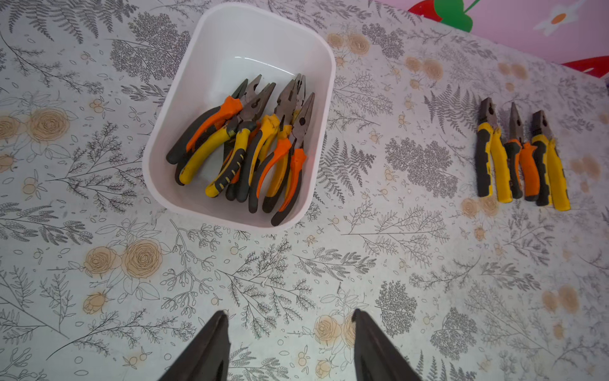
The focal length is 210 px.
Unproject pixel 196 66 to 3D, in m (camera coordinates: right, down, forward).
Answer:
(-0.119, -0.145, 0.252)

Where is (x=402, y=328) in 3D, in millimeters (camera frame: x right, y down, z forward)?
(130, 150, 260)

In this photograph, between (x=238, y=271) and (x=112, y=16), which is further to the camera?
(x=112, y=16)

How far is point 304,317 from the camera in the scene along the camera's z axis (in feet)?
0.797

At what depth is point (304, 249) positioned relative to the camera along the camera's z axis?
0.852ft

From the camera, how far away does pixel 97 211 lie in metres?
0.230

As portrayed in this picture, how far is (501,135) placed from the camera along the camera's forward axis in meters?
0.368

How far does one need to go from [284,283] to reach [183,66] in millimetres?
244

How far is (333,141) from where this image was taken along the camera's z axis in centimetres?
29.8

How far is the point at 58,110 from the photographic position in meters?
0.245

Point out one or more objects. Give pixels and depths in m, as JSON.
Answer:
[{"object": "white storage box", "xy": [185, 99], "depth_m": 0.240}]

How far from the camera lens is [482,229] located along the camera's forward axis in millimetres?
311

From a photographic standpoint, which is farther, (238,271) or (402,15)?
(402,15)

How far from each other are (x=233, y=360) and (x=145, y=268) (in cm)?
12.9

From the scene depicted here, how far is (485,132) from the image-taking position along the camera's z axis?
0.343 m

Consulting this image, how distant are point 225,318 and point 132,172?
0.234 metres

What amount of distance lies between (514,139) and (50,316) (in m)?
0.646

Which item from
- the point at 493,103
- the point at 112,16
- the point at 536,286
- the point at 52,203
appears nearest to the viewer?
the point at 52,203
